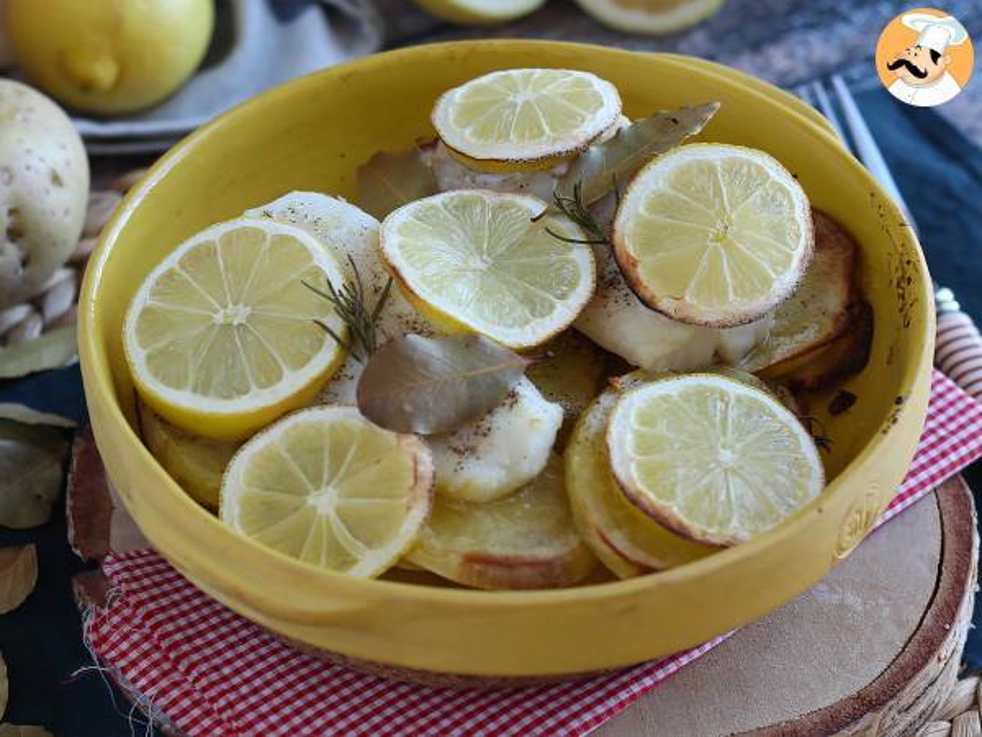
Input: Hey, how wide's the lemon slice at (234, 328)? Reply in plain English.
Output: Best guess: 5.7 cm.
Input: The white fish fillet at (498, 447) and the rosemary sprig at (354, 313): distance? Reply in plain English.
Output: That's roughly 5.9 cm.
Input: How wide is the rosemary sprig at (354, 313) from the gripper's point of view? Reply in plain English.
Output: 2.0 cm or so.
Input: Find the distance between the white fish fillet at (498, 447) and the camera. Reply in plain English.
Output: 49.0 cm from the camera.
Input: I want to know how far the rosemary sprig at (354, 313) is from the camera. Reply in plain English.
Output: About 51.1 cm from the camera.
